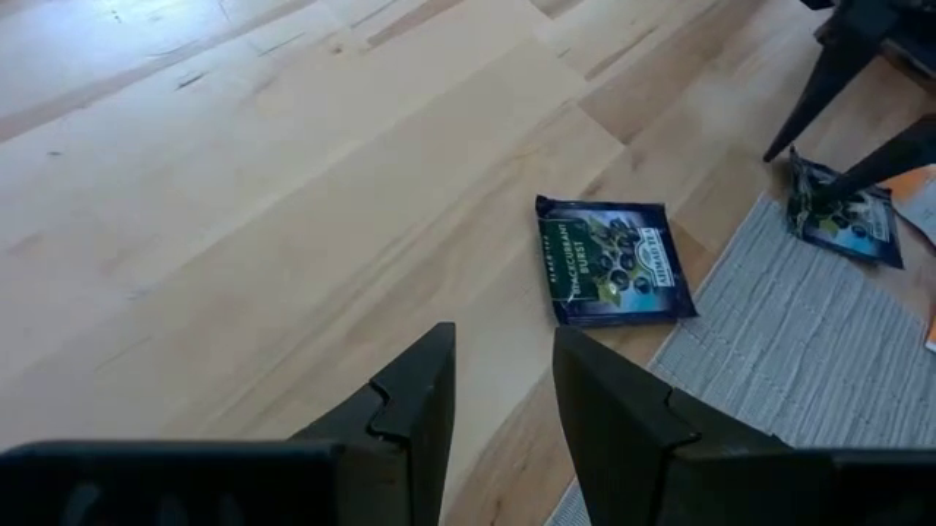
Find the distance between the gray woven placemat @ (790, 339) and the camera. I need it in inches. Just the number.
9.4

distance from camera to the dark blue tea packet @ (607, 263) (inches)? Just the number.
8.9

